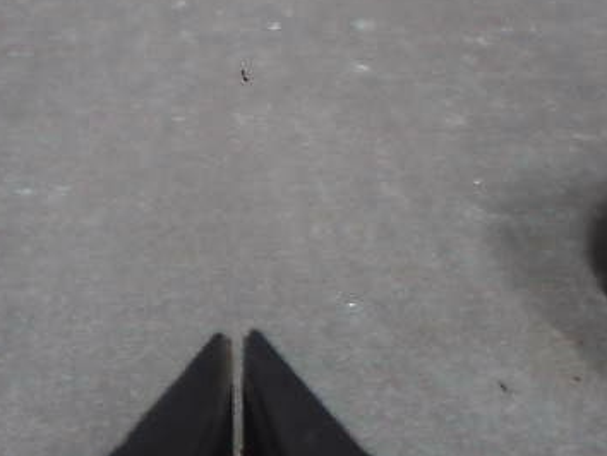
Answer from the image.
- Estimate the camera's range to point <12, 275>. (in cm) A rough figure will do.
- Somewhere near 31 cm.
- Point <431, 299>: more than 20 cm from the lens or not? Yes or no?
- Yes.
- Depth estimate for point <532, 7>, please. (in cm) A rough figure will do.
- It's roughly 60 cm from the lens.
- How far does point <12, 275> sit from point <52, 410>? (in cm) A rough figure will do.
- approx 7 cm
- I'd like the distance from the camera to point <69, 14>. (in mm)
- It's about 523 mm away.
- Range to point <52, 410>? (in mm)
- 258 mm.
